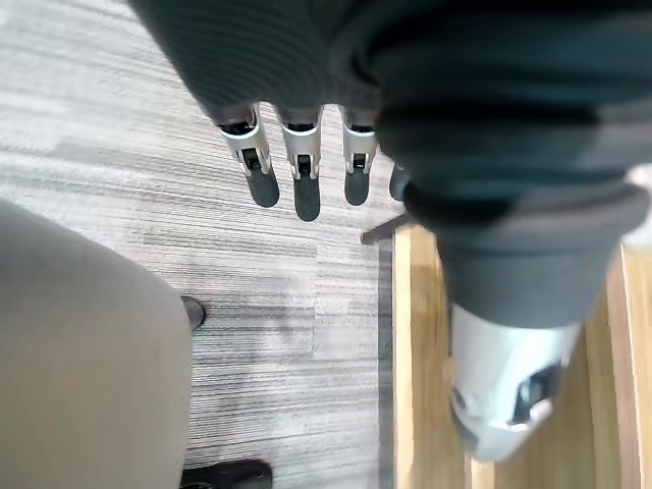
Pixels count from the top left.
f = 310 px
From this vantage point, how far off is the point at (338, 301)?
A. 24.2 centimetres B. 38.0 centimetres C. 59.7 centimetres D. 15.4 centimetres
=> C
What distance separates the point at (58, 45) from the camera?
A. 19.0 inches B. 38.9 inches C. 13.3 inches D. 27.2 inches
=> A
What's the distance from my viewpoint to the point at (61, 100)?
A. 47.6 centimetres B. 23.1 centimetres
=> A
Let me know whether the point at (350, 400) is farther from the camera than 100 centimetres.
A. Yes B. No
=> B
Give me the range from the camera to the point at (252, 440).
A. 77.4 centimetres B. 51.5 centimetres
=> B
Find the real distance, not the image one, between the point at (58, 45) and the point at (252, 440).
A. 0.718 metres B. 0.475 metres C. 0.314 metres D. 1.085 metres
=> A
